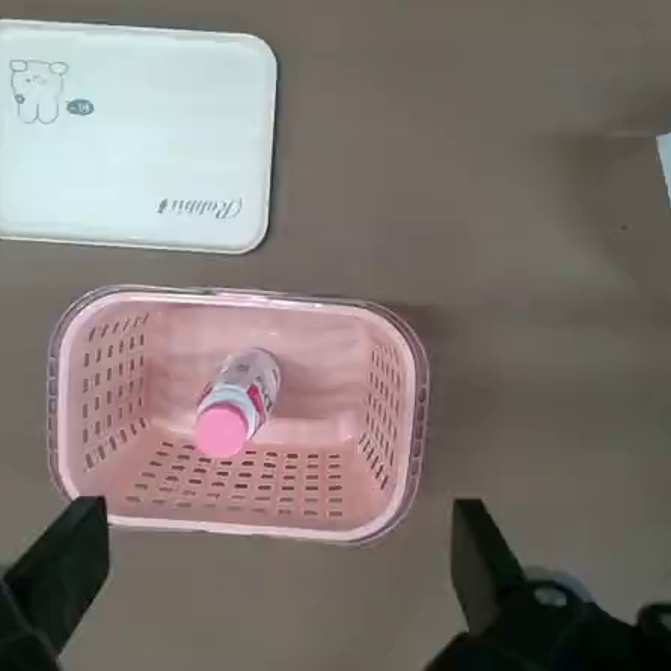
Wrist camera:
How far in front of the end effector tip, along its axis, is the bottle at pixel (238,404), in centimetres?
28.8
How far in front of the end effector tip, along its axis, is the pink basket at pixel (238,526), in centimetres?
30.6
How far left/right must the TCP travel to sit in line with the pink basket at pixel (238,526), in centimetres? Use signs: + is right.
-5.9
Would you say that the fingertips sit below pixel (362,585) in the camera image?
no
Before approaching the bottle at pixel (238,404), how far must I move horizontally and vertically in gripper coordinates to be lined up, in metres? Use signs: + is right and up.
-0.055, -0.053
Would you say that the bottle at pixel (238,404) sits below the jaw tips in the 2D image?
no
